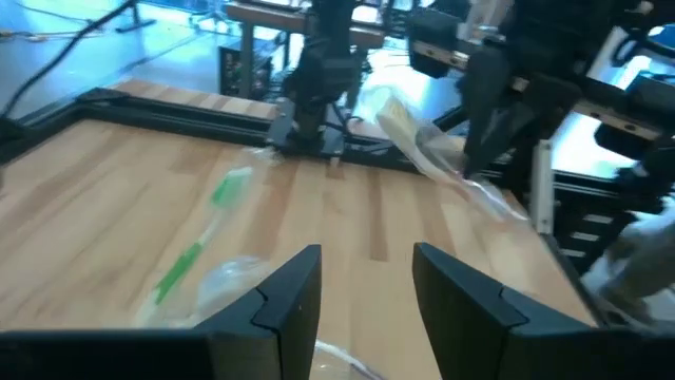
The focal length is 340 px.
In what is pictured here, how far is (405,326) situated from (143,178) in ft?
1.23

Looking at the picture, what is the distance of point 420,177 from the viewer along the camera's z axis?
57.2 centimetres

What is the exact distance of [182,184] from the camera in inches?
17.88

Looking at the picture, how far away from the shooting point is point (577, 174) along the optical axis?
0.63 m

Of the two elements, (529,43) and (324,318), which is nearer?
(529,43)

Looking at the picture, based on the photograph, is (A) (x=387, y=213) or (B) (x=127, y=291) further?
(A) (x=387, y=213)

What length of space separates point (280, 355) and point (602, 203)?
71.4 centimetres

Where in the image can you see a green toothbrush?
[200, 248]

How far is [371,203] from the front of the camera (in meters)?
0.49

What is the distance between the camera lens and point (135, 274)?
32.8 centimetres

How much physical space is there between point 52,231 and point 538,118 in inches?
18.06

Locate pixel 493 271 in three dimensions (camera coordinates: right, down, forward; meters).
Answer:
(0.187, 0.096, 0.415)

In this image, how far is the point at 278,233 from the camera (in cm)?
40.7

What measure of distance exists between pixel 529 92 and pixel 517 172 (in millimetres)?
398

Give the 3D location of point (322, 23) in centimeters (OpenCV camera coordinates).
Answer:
(-2.3, -22.8, 45.8)

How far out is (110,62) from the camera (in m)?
2.87

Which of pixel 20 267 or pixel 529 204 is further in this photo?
pixel 529 204

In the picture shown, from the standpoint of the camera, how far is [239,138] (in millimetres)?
560
